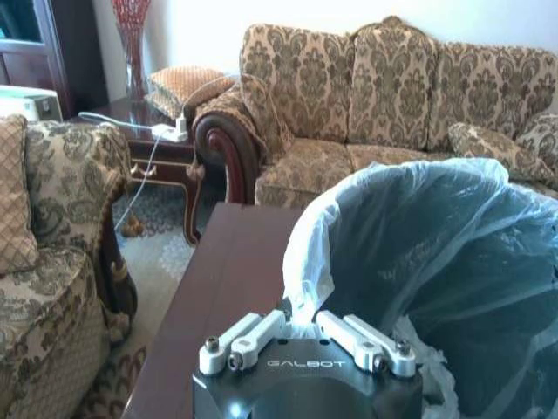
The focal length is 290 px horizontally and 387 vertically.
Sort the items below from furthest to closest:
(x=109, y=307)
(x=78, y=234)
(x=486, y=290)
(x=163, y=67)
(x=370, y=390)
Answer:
(x=163, y=67)
(x=109, y=307)
(x=78, y=234)
(x=486, y=290)
(x=370, y=390)

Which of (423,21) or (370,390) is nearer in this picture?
(370,390)

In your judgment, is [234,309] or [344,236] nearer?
[344,236]

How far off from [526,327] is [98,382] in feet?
4.445

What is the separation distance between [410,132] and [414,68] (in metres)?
0.309

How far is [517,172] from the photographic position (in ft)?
5.022

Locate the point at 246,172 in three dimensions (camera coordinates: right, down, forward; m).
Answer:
(-0.191, -0.158, 1.487)

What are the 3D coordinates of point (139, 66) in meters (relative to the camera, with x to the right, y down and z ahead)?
(-1.052, -0.804, 2.076)

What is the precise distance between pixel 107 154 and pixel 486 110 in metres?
2.171

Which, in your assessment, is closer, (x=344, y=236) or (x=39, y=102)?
(x=344, y=236)

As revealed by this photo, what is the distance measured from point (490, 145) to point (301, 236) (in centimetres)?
185.5

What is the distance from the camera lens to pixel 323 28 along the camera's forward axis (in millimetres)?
2093

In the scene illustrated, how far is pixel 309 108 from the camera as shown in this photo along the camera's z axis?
192.3 centimetres

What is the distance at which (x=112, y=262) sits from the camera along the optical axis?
1123 mm

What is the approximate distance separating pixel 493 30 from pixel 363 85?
1.033 meters

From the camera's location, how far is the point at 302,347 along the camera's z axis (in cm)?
13.8

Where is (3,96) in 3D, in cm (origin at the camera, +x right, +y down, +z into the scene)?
(-166.5, -51.7, 168.4)

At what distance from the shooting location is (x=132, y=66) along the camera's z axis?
2051mm

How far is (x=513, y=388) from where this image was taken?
247 mm

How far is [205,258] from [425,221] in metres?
0.698

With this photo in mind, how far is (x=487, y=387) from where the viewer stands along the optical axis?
10.35 inches

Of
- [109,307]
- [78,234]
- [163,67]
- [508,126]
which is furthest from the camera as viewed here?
[163,67]

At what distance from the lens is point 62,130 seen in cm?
100.3
